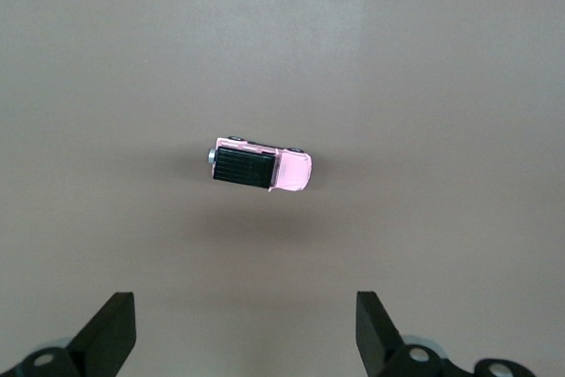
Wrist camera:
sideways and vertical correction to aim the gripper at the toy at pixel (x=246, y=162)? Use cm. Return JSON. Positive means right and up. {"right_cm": -1.9, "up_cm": 2.9}
